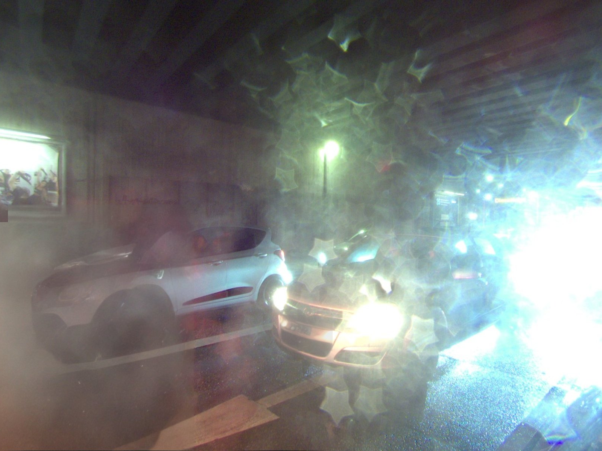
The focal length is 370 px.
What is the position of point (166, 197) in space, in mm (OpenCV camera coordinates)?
(-4210, -855, 11439)

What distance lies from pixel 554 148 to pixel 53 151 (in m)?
22.4

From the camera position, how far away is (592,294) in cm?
840

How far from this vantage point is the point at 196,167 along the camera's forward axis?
1218 centimetres

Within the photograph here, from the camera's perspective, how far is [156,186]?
11211 mm

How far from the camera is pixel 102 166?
10.1 metres

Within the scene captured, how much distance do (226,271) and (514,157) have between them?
2238cm

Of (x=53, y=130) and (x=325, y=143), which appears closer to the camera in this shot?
(x=53, y=130)

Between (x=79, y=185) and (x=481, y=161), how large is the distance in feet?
75.4

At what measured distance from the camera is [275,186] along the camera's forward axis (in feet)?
48.1

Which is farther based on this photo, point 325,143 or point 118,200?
point 325,143

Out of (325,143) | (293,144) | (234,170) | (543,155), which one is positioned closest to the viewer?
(234,170)

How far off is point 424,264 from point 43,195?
9.08m

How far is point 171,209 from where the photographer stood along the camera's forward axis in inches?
455

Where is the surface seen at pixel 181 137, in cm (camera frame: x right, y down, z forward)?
(-385, -272, 1174)

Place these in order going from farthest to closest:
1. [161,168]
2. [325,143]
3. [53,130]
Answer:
1. [325,143]
2. [161,168]
3. [53,130]

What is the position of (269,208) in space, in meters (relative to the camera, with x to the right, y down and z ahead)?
(-1.25, -0.65, 14.43)

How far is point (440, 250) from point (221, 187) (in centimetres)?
959

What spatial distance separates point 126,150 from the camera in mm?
10537

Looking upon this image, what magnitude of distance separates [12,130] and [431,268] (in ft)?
30.2

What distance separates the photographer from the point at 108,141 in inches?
400

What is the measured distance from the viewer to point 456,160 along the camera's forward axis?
79.2ft

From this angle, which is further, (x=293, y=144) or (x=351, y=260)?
(x=293, y=144)
